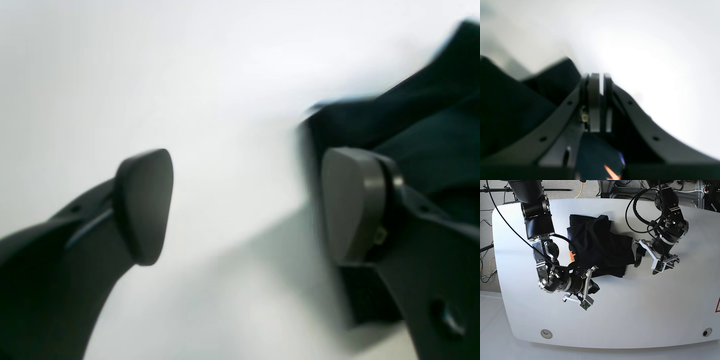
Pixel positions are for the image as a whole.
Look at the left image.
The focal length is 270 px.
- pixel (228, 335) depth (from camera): 0.185 meters
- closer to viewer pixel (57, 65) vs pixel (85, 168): pixel (85, 168)
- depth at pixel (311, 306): 0.185 meters
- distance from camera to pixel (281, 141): 0.235 meters
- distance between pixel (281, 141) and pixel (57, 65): 0.256 meters
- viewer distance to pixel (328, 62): 0.259 meters
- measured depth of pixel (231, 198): 0.221 meters
